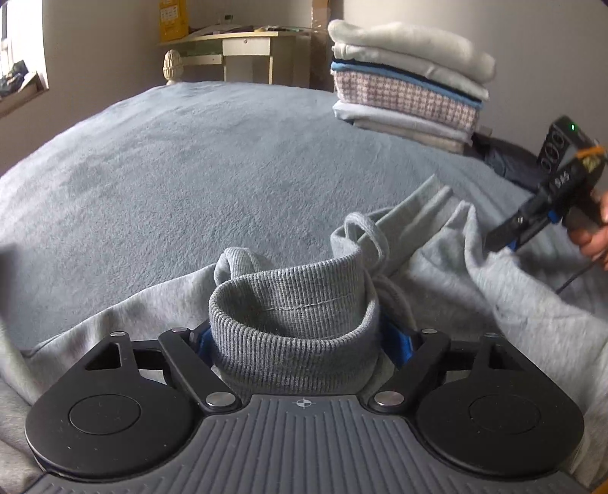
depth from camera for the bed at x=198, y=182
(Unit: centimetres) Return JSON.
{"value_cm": 31.5}
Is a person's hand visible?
Yes, at the right edge.
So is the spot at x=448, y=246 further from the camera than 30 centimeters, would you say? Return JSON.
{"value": false}
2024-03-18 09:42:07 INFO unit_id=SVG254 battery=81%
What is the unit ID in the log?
SVG254
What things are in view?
A grey garment with a ribbed edge, a black gripper, a second gripper held by a hand, a bed, a stack of folded fabrics, a desk and a yellow item.
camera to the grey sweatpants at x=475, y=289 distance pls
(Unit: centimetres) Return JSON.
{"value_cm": 19.6}
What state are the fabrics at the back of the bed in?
They are folded and piled in a stack.
